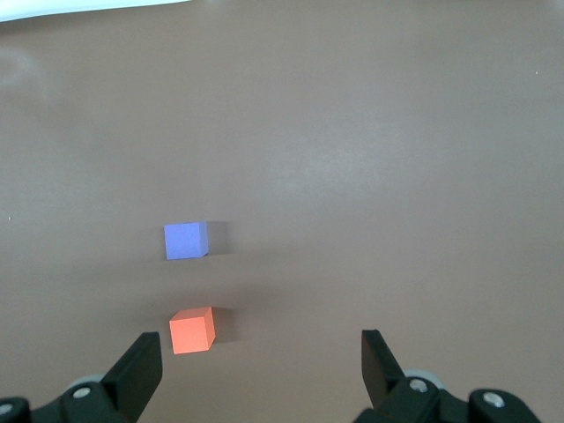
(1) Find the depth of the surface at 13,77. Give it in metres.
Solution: The surface at 13,77 sits about 0.626 m away.
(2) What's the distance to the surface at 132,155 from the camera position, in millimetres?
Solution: That's 633 mm.
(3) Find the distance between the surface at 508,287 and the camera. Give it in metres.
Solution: It's 0.646 m away.
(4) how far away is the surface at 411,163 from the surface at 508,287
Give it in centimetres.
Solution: Estimated: 30.5 cm.
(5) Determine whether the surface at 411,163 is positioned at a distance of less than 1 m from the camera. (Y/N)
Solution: Y.
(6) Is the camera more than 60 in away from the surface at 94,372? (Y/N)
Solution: N.
